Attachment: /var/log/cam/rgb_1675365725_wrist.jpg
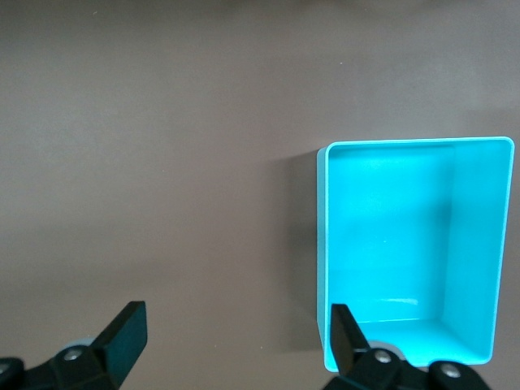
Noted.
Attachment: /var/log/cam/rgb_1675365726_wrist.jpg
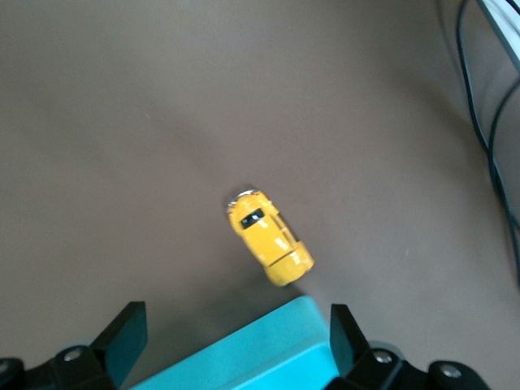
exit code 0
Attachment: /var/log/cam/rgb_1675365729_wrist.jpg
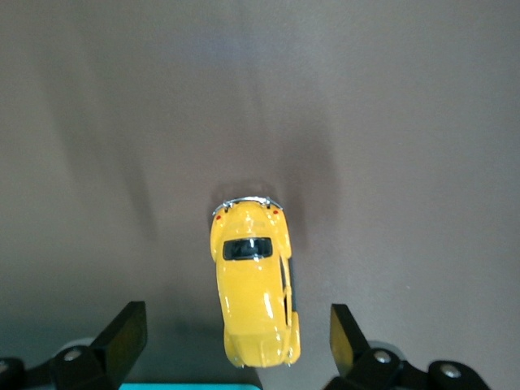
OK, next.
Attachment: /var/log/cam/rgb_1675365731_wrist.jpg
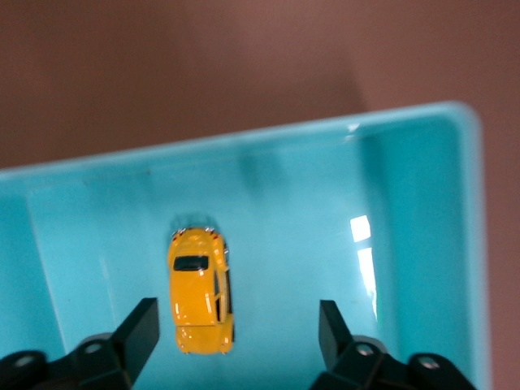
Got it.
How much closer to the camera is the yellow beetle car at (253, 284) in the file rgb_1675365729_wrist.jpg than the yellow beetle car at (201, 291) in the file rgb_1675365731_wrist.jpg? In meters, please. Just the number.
0.065

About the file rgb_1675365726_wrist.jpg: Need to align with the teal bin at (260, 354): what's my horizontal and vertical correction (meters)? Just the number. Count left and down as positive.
-0.010, 0.095

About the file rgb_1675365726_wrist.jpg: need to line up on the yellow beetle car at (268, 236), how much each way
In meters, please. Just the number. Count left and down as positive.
-0.019, -0.004

